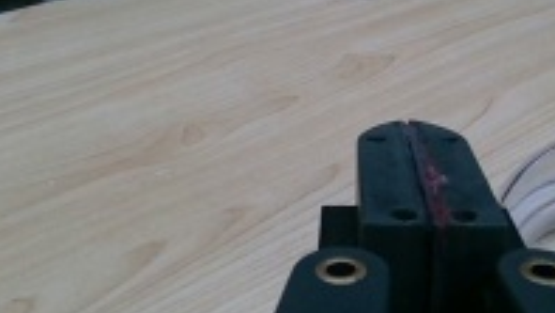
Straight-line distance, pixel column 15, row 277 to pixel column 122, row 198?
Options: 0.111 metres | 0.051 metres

0.051 metres

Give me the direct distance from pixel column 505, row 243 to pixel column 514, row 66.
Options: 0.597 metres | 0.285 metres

0.285 metres

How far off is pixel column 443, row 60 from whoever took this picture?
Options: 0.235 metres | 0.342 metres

0.342 metres

